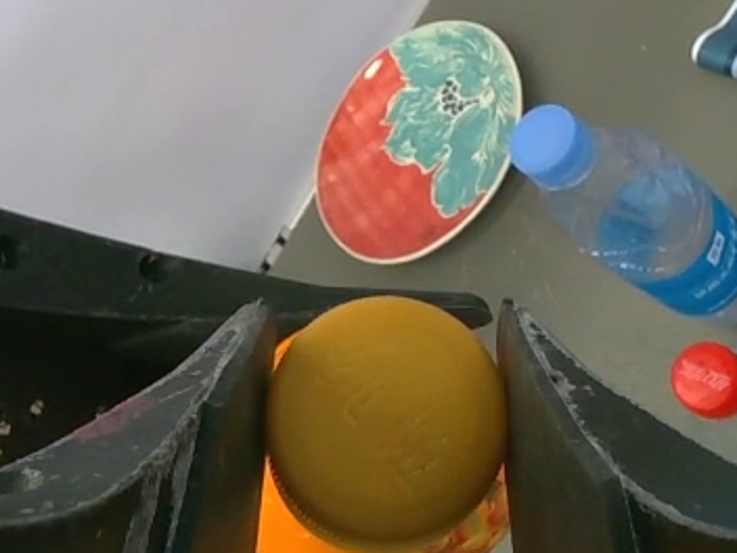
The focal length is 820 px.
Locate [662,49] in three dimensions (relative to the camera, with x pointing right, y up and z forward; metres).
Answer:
(0.211, 0.163, 0.567)

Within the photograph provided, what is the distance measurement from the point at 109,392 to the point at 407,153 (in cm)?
52.5

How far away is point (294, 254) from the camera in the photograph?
0.782m

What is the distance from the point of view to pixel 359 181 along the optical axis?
2.368ft

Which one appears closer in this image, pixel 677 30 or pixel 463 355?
pixel 463 355

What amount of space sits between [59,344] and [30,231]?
0.093 ft

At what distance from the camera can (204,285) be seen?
0.195 meters

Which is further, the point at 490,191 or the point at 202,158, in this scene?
the point at 202,158

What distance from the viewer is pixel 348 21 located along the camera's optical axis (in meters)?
0.795

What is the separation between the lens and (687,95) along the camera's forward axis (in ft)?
1.782

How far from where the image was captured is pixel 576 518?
0.089 m

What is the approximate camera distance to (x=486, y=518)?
0.528 feet

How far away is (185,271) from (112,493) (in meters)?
0.127

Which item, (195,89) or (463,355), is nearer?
(463,355)

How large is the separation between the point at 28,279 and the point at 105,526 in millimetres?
126

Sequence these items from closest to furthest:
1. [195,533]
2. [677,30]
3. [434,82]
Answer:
[195,533], [677,30], [434,82]

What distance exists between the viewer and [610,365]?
0.530 m

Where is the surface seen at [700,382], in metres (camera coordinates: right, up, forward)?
(0.134, -0.042, 0.327)

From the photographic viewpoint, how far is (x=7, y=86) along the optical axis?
0.658 meters

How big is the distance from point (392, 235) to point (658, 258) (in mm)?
308

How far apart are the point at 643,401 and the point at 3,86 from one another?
53.6 cm

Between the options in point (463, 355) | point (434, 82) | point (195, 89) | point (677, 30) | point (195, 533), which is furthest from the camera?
point (195, 89)

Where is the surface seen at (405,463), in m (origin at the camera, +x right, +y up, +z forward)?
(0.006, -0.028, 0.124)
